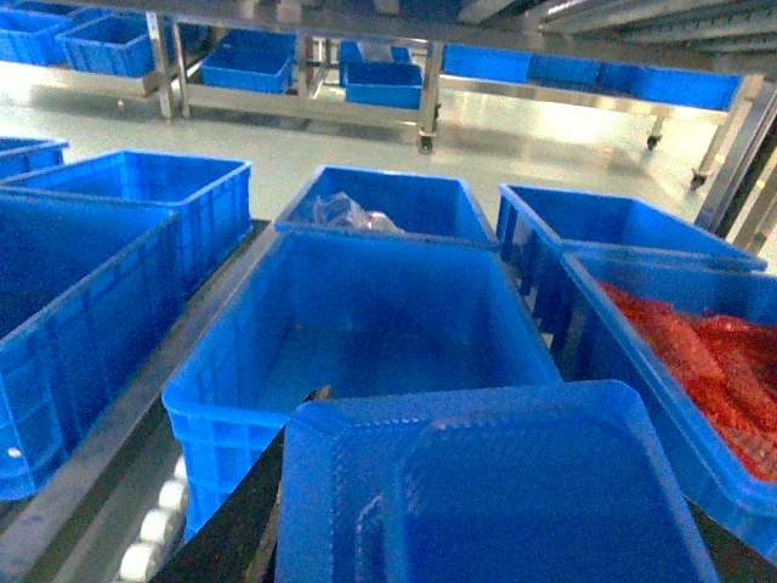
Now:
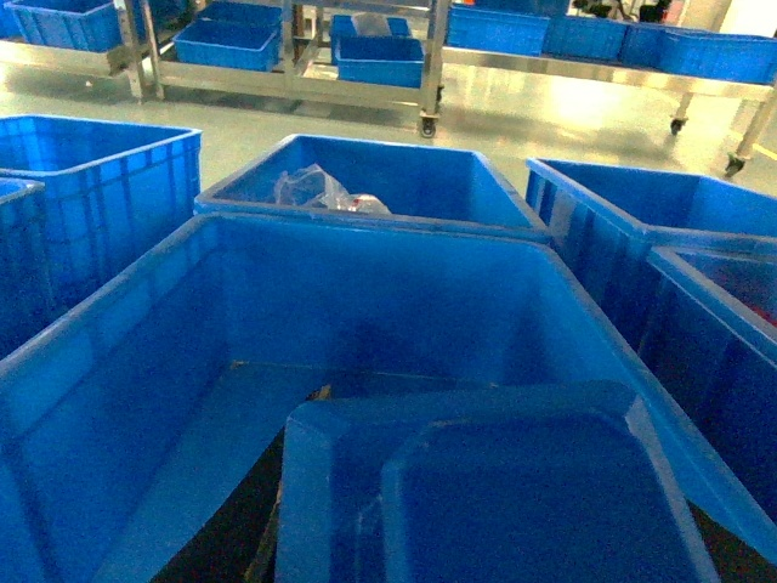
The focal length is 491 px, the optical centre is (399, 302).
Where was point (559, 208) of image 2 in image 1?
[519, 221]
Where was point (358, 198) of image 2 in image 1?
[372, 215]
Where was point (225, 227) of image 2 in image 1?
[296, 240]
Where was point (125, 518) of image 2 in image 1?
[254, 399]
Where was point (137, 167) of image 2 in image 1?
[217, 193]
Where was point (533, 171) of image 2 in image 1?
[502, 195]
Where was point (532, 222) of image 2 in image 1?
[489, 238]
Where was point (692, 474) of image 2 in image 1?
[532, 352]
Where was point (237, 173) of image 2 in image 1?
[293, 201]
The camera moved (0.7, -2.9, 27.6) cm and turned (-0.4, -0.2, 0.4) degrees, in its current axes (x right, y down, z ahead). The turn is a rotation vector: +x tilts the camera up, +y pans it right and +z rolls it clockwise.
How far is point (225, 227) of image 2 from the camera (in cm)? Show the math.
Match in image 1: (296, 240)
Lens distortion: small
Corrected for the turn = (296, 240) rotated by (0.4, 0.2, -0.4) degrees = (297, 237)
Disparity in x = 297 - 225 = 72 px
Pixels from centre = 297 - 399 = -102 px
Depth = (focal length × move right - pixels from centre × move ahead) / disparity = (491 × 0.7 - (-102) × 27.6) / 72 = (343.7 - (-2815.2)) / 72 = 3158.9 / 72 = 43.9 cm
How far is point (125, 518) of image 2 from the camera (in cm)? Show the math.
Match in image 1: (254, 399)
Lens distortion: small
Corrected for the turn = (254, 399) rotated by (0.4, 0.2, -0.4) degrees = (257, 396)
Disparity in x = 257 - 125 = 132 px
Pixels from centre = 257 - 399 = -142 px
Depth = (focal length × move right - pixels from centre × move ahead) / disparity = (491 × 0.7 - (-142) × 27.6) / 132 = (343.7 - (-3919.2)) / 132 = 4262.9 / 132 = 32.3 cm
